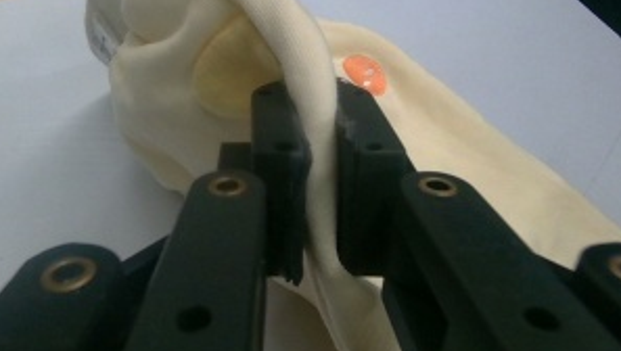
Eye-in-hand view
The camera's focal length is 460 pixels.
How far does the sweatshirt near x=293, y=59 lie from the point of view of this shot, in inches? 4.1 inches
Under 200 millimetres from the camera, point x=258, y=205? Yes
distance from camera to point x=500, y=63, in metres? 0.390 metres
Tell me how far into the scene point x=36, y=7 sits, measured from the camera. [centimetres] 23.0 centimetres
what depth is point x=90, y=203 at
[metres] 0.193 metres
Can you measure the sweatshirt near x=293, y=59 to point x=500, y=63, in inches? 13.2 inches
